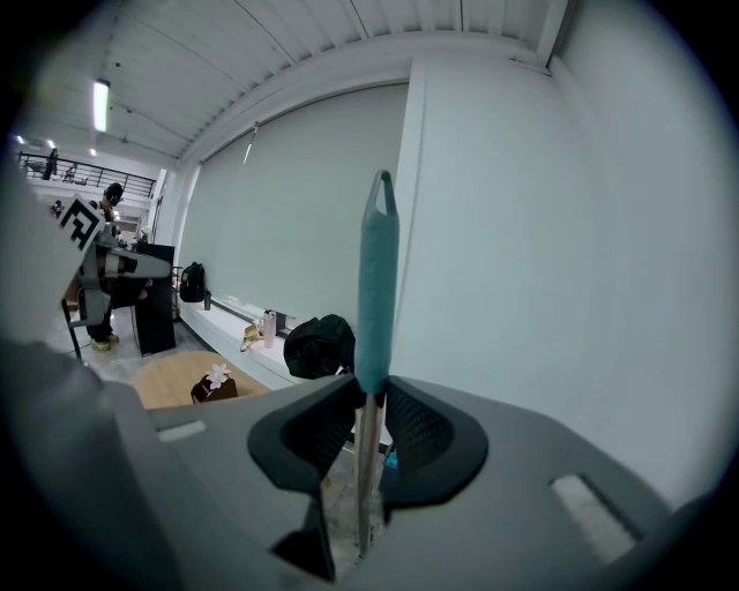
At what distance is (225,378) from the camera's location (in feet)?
1.541

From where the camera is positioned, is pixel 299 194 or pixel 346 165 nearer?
pixel 346 165

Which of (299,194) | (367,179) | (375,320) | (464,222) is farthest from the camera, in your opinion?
(299,194)

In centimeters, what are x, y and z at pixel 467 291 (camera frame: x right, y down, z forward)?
(37.3, -0.7, 64.6)

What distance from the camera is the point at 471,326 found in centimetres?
64.5

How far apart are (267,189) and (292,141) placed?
476mm

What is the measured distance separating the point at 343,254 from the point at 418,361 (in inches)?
28.46

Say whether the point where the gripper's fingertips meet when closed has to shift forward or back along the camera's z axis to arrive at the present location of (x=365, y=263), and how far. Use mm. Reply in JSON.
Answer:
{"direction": "back", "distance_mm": 22}

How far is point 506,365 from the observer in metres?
0.599

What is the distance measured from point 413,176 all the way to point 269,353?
1335 mm

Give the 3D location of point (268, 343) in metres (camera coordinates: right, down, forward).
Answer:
(-0.754, 0.361, 1.120)

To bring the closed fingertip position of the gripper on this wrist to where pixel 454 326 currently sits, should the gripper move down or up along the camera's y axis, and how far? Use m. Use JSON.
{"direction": "down", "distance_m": 0.081}

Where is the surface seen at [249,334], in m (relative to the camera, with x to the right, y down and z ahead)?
(-0.956, 0.317, 1.170)

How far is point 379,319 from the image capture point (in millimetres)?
91

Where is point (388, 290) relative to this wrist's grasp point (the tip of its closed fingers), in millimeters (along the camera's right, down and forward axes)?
(15, -55, -19)

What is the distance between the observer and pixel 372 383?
0.318 feet

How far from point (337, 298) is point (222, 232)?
5.266ft

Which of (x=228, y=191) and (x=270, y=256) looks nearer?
(x=270, y=256)

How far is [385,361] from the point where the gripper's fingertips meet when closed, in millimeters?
21

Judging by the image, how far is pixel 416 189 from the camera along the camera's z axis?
682 millimetres

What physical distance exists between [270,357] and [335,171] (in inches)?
51.46

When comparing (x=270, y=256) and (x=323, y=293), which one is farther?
(x=270, y=256)

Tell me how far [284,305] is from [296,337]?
46.6cm

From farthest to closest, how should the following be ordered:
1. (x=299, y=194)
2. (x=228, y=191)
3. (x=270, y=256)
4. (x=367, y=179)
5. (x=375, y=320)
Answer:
(x=228, y=191) → (x=270, y=256) → (x=299, y=194) → (x=367, y=179) → (x=375, y=320)

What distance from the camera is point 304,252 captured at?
43.88 inches

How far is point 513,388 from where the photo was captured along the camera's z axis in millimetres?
586

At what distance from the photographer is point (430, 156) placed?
0.652 meters
